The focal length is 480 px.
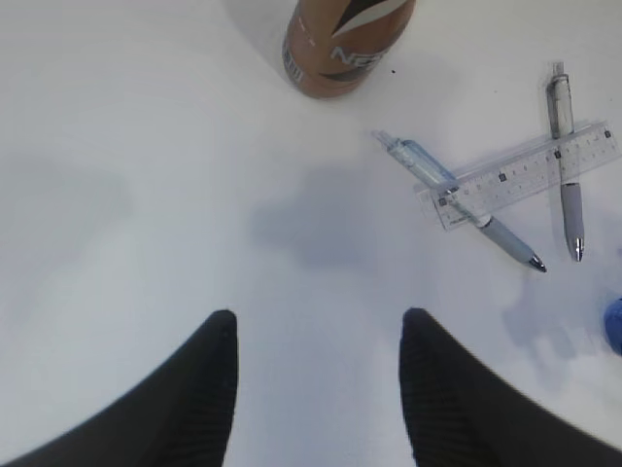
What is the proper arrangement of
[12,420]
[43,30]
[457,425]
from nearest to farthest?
[457,425]
[12,420]
[43,30]

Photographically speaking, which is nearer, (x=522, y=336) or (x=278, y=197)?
(x=278, y=197)

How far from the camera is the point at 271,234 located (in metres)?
0.29

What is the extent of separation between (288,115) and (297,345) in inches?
5.72

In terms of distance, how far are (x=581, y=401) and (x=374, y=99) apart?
9.93 inches

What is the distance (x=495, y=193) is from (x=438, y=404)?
0.26m

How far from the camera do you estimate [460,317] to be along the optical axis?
0.32 m

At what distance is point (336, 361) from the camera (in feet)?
0.96

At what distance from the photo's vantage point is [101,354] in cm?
26.3

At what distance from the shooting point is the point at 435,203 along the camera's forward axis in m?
0.32

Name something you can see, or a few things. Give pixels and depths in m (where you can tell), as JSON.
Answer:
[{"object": "pens", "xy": [503, 237], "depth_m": 0.326}, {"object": "clear plastic ruler", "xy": [525, 176]}]

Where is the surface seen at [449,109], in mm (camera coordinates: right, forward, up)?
(98, 342, 77)

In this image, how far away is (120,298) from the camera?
10.60 inches

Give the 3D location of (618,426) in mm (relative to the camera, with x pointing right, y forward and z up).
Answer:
(216, 338, -147)

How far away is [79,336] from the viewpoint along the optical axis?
0.858 ft

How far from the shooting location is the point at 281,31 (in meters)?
0.32

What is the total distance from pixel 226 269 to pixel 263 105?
107mm

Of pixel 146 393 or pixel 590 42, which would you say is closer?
pixel 146 393
